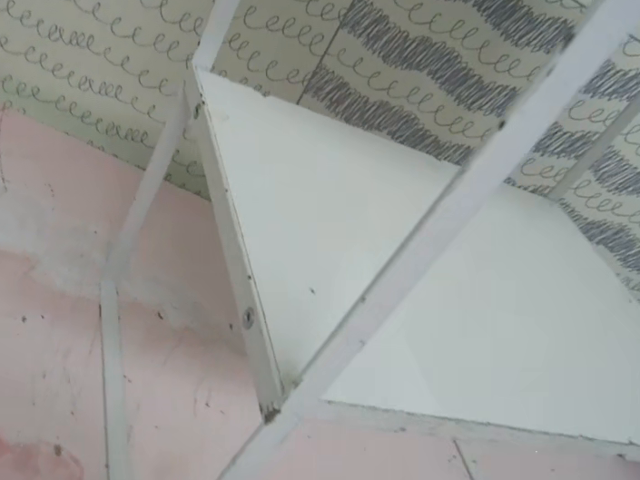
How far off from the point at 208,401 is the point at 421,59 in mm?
309

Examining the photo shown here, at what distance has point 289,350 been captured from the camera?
0.671 ft

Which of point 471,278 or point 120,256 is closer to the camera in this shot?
point 471,278

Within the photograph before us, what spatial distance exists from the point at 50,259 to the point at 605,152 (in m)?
0.47

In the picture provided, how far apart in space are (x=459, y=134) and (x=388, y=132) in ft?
0.20

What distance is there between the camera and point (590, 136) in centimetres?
57.5

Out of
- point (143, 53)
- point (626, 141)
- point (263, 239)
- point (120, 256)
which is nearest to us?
point (263, 239)

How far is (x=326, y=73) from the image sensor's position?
20.50 inches

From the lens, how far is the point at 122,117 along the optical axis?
526 millimetres

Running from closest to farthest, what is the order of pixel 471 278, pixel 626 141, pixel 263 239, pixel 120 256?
pixel 263 239 → pixel 471 278 → pixel 120 256 → pixel 626 141

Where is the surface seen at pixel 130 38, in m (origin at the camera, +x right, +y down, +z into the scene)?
(-0.157, -0.153, 0.492)

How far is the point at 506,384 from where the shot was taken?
0.26m

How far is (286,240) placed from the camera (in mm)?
250

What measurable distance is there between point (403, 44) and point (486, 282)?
0.26 m

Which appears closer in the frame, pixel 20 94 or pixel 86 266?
pixel 86 266

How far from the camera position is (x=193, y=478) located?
1.107ft

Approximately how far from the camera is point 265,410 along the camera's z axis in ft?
0.64

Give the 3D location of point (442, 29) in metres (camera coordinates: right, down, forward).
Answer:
(0.089, -0.152, 0.513)

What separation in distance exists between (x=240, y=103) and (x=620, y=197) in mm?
425

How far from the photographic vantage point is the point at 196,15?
48.7cm

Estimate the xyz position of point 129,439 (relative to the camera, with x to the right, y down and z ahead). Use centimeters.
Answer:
(-11.1, 10.7, 33.1)

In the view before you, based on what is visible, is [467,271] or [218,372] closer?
[467,271]

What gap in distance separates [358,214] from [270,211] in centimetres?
5.6
